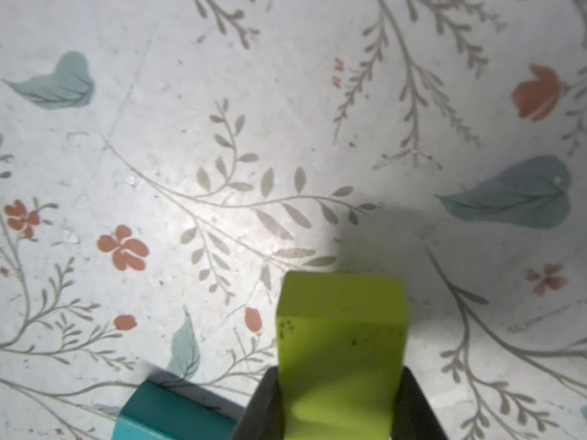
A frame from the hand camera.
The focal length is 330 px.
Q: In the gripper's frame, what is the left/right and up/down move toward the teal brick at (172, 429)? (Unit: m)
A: It's 0.06 meters left and 0.03 meters down in the gripper's frame.
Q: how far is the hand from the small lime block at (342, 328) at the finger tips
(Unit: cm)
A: 3 centimeters.
